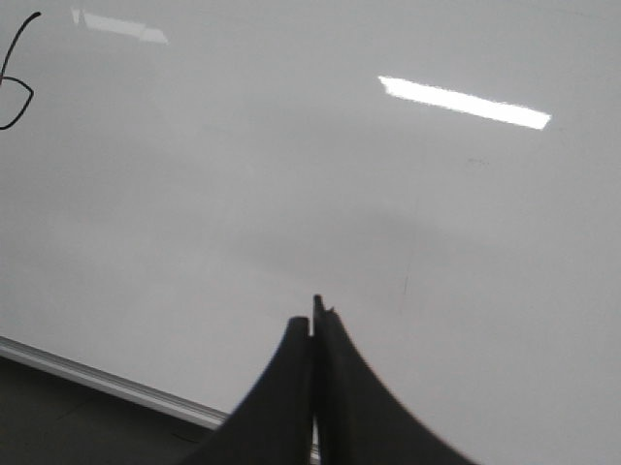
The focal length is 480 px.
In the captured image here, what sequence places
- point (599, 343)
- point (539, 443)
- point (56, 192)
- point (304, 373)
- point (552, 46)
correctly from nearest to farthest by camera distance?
point (304, 373) → point (552, 46) → point (599, 343) → point (539, 443) → point (56, 192)

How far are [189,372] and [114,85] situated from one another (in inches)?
9.16

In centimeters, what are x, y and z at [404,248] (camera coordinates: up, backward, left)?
(-1.9, -33.4, -6.8)

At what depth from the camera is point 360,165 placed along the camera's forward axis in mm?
329

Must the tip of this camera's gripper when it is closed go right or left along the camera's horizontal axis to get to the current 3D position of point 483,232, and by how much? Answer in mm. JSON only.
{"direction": "right", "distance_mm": 115}

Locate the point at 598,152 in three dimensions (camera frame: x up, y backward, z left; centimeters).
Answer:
(4.3, -29.8, -18.0)

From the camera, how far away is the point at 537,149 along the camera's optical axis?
305mm

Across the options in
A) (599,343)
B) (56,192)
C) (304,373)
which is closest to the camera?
(304,373)

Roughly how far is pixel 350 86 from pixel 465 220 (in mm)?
118

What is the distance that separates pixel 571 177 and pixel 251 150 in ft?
0.69

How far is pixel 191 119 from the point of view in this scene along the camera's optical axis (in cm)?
34.8

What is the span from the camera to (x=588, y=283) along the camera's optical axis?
0.31 meters

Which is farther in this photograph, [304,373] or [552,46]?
[552,46]

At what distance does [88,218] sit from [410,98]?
0.26m

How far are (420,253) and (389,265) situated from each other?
23 millimetres

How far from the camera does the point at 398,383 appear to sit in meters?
0.35

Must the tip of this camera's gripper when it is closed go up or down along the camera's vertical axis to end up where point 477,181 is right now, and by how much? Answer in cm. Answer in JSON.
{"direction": "up", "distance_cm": 5.8}

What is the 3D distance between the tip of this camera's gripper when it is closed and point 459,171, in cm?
23.2

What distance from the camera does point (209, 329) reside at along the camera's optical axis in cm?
38.1

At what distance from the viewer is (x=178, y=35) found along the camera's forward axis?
338mm

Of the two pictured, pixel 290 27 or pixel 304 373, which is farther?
pixel 290 27

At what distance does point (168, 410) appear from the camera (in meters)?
0.41

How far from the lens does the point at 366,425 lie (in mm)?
69

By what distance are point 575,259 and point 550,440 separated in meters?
0.13

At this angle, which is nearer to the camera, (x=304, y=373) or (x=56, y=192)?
(x=304, y=373)

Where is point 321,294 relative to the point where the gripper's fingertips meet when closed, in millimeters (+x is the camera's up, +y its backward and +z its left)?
(-22, -237, -8)

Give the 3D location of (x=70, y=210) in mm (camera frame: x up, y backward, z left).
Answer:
(9, -385, 190)
